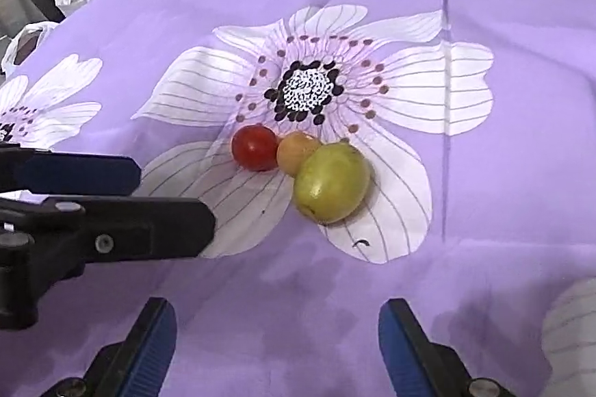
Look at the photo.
[request] Find the distance between the green-yellow fruit at pixel <334, 177> and the red tomato at pixel <254, 144>. Use cm.
[reply] Approx. 6.2cm
[request] Jaw opening for the red tomato at pixel <254, 144> in cm?
[reply] Approx. 2.7cm
[request] Of the two, the green-yellow fruit at pixel <334, 177> and the red tomato at pixel <254, 144>, which is closest to the camera?
[reply] The green-yellow fruit
[request] How wide is the green-yellow fruit at pixel <334, 177>, for grasping purposes in cm?
[reply] Approx. 4.1cm
